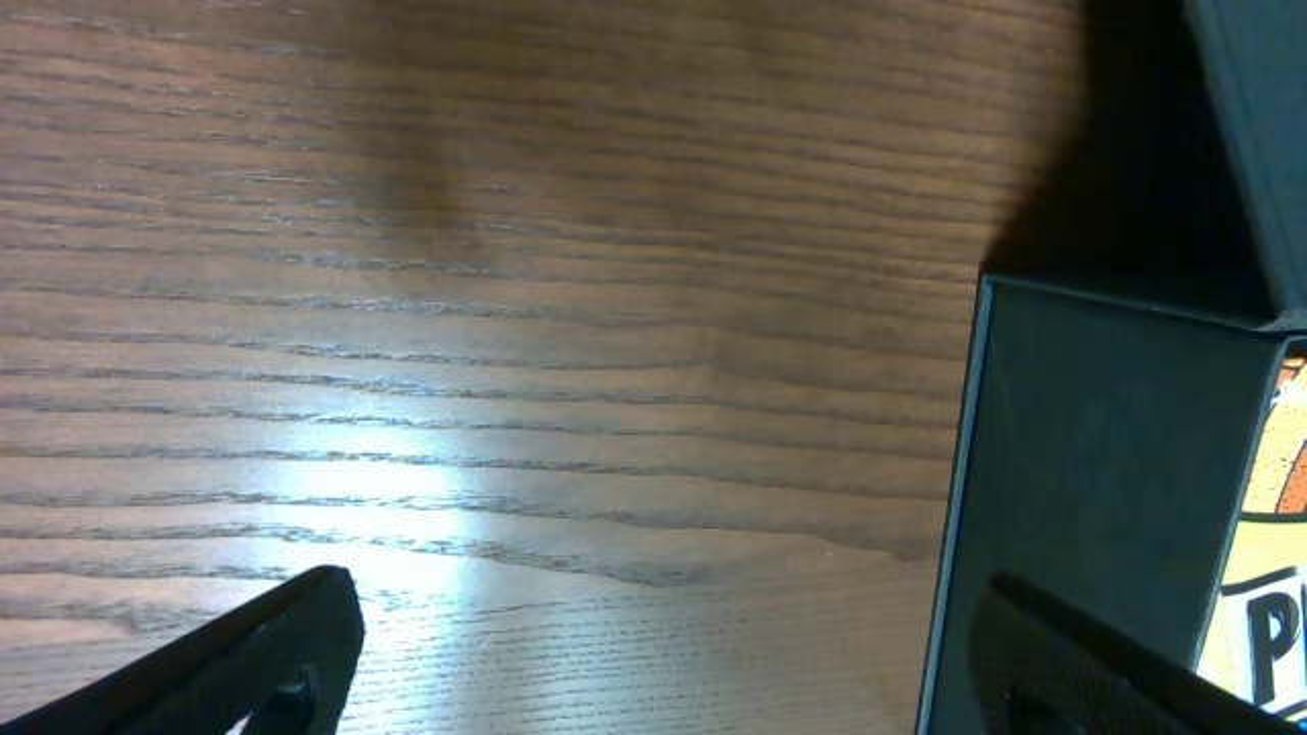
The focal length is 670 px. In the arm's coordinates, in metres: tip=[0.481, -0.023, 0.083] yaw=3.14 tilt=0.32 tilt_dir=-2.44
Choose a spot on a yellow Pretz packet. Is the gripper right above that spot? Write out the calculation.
Yellow Pretz packet: at (1254, 646)
Where the gripper would land: (572, 411)
Gap right in the picture ≈ 0.141 m
Gap up in the picture ≈ -0.039 m
Picture right, in the arm's axes = (cos(yaw), sin(yaw)) = (cos(3.14), sin(3.14)) = (-1.000, 0.002)
Picture up, in the arm's axes = (-sin(yaw), cos(yaw)) = (-0.002, -1.000)
Move = gap right × picture right + gap up × picture up = 0.141 × (-1.000, 0.002) + (-0.039) × (-0.002, -1.000) = (-0.141, 0.039) m
Target = tip + move = (0.481, -0.023) + (-0.141, 0.039) = (0.340, 0.016) m
Distance to move = √((-0.141)² + 0.039²) = 0.146 m
Lined up (within 0.02 m)? 0.146 ≥ 0.02, so no
